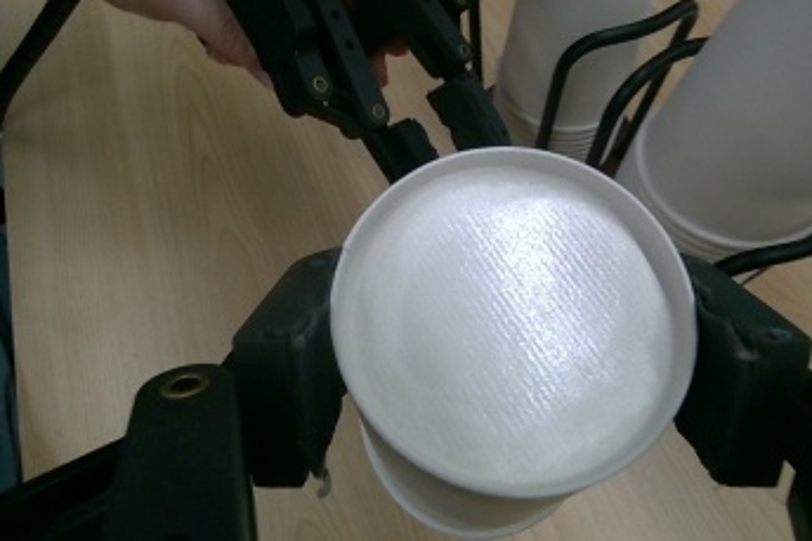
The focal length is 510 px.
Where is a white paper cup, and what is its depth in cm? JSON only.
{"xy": [513, 315], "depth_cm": 8.4}
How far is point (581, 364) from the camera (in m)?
0.081
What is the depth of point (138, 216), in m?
0.317
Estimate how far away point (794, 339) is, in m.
0.071
